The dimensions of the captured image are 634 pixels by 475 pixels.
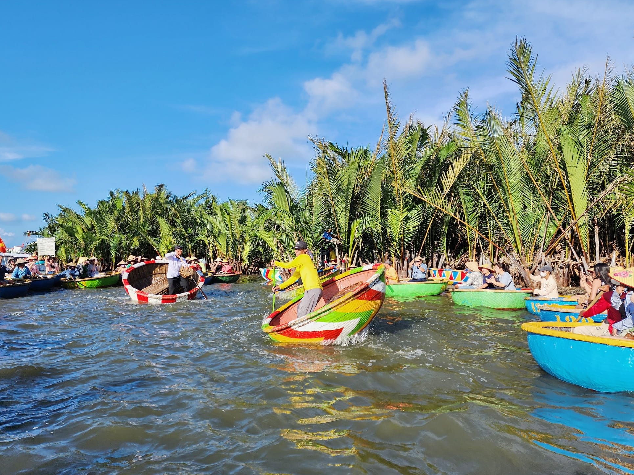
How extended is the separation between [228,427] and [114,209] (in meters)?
26.0

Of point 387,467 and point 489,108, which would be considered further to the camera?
point 489,108

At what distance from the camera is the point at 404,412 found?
15.2 ft

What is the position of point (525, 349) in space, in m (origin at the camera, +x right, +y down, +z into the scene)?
(3.63, 1.95, 7.18)

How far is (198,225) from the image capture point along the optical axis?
2878cm

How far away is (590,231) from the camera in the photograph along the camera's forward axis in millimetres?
15913

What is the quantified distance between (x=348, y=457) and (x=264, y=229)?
58.4 feet

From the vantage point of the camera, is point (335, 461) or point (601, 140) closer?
point (335, 461)

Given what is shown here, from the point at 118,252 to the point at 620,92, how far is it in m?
27.2

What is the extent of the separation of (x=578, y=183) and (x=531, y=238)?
2.52m

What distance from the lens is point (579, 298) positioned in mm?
9026

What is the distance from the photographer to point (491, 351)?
7.12 metres

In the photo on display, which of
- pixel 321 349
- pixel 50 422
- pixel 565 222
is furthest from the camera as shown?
pixel 565 222

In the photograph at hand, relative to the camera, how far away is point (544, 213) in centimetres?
1372

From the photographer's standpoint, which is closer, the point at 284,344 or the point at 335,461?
the point at 335,461

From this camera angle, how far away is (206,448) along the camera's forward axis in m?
3.95

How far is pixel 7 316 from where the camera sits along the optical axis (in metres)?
11.4

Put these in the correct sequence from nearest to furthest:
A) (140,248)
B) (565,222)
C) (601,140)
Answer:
(601,140) < (565,222) < (140,248)

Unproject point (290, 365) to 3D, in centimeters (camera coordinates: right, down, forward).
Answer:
(-41, 202, 645)

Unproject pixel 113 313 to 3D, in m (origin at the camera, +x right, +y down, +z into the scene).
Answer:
(-5.92, 2.22, 11.77)

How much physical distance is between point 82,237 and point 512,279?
74.9 feet

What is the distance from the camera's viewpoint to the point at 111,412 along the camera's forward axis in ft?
15.5

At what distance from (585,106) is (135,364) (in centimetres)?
1407
